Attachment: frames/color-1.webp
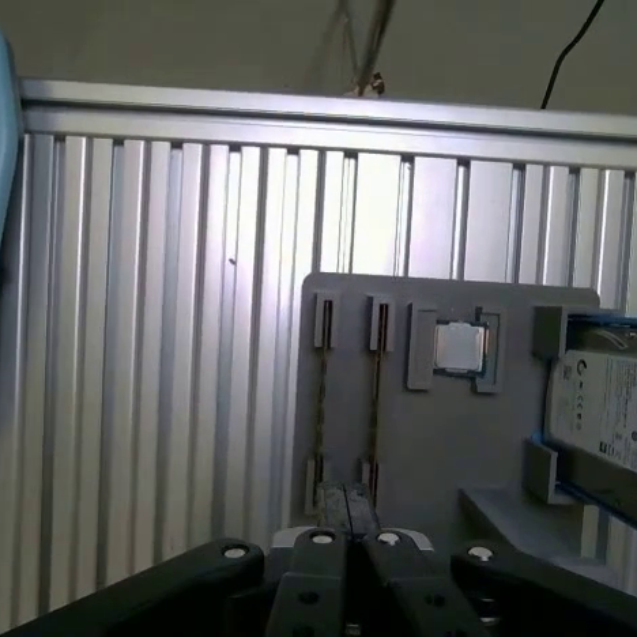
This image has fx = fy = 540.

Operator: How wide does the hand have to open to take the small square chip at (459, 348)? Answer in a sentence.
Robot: To fit around the small square chip at (459, 348), the fingers should spread 3.3 centimetres.
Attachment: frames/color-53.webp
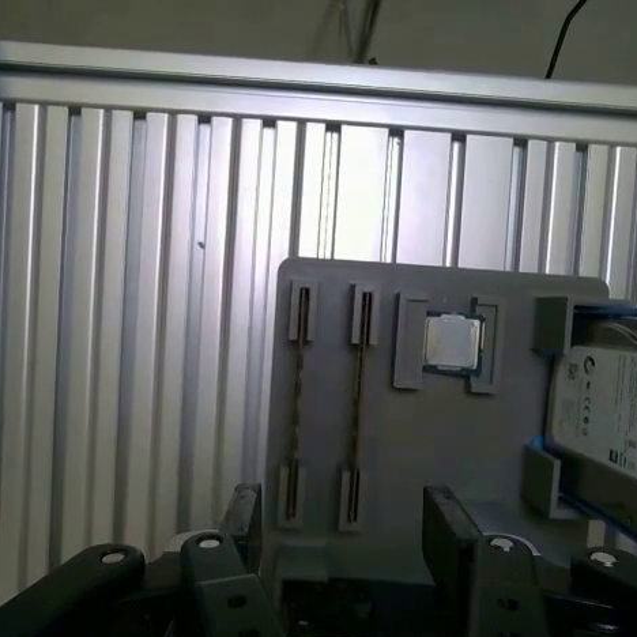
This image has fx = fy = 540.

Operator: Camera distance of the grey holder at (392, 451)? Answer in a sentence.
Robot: Relative to the camera, the grey holder at (392, 451) sits at a depth of 33.1 centimetres.
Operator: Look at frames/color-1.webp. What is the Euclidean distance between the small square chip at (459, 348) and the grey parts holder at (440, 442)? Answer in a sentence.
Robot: As the crow flies, the small square chip at (459, 348) to the grey parts holder at (440, 442) is 6.6 centimetres.
